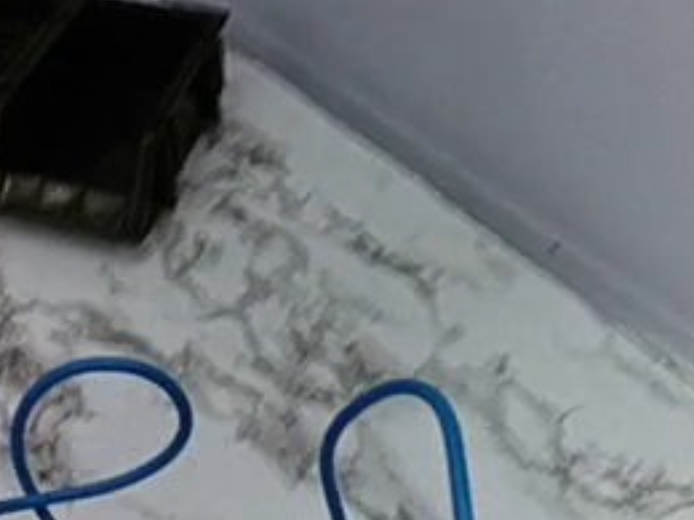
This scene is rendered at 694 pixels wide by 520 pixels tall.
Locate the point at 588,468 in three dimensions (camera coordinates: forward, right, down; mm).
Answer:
(497, 133, 118)

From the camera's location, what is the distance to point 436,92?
2.081ft

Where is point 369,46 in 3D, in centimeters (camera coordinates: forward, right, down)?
(66.4, 1.5, -15.6)

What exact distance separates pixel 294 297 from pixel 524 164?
176 mm

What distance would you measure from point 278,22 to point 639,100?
1.129 ft

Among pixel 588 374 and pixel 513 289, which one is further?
pixel 513 289

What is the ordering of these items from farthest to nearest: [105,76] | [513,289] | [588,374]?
[105,76] → [513,289] → [588,374]

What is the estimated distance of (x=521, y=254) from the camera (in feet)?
1.980

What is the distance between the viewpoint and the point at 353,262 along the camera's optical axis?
59.5 centimetres

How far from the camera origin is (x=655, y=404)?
1.719 ft

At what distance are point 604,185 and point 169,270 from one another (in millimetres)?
280

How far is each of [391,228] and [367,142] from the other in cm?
8.5

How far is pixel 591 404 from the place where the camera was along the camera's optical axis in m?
0.524

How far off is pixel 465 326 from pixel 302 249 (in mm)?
119

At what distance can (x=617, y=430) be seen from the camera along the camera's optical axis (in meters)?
0.512

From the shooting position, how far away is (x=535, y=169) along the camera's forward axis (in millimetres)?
597

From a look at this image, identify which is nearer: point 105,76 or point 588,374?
point 588,374

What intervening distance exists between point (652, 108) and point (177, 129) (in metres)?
0.299

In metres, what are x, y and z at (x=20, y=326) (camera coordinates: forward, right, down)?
(0.552, -0.204, 0.043)

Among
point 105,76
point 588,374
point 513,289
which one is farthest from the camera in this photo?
point 105,76

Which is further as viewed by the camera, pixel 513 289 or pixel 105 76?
pixel 105 76

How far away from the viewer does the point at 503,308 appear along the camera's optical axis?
1.876 ft

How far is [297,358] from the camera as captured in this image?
54.4 cm
